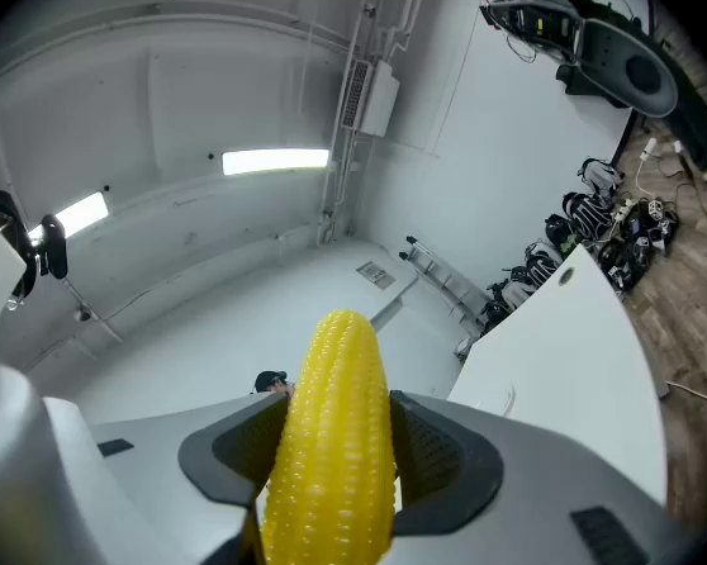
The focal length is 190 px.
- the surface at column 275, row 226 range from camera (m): 2.47
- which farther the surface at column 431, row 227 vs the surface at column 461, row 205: surface at column 431, row 227
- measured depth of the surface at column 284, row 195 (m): 2.37
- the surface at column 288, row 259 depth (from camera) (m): 2.72
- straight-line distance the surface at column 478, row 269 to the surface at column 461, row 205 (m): 0.90
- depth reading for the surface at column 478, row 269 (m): 2.49
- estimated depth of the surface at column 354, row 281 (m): 2.70
